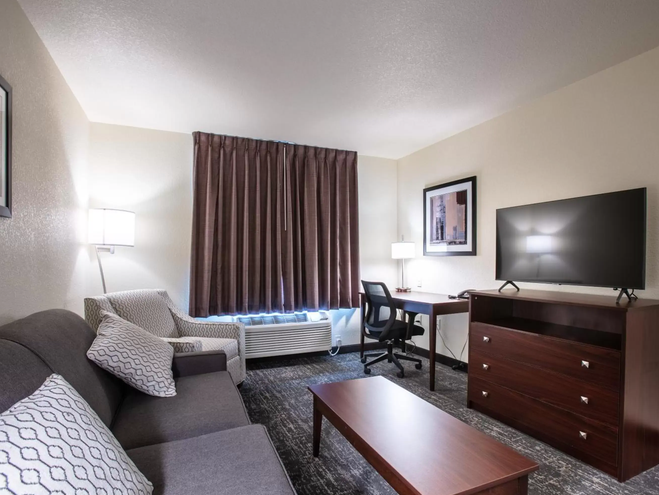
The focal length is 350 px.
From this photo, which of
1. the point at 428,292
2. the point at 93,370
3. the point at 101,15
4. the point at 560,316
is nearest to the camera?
the point at 93,370

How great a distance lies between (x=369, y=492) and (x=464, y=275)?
2386 mm

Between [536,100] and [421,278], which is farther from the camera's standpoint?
[421,278]

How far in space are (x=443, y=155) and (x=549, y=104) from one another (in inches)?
47.0

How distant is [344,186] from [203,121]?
170 centimetres

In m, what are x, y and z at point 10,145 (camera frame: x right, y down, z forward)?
(-1.50, -0.48, 1.65)

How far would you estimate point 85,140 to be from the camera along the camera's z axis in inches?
124

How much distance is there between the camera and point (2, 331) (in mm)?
1284

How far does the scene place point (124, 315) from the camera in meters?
2.48

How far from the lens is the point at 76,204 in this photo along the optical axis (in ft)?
9.34

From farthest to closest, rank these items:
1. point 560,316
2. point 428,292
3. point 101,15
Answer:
point 428,292, point 560,316, point 101,15

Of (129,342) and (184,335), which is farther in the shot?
(184,335)

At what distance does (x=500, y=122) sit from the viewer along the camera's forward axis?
3.16 metres

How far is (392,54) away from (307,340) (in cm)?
290

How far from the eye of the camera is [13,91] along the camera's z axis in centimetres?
172

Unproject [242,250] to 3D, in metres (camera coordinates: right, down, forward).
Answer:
(-0.94, 0.03, 3.72)

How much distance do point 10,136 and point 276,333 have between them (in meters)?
2.73

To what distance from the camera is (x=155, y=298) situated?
289 cm

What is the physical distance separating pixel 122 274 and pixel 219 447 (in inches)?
107

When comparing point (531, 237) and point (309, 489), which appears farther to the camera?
point (531, 237)

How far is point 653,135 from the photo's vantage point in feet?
7.09

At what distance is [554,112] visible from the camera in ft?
8.92

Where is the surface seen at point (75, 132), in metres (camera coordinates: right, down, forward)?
(-2.04, -0.92, 2.80)
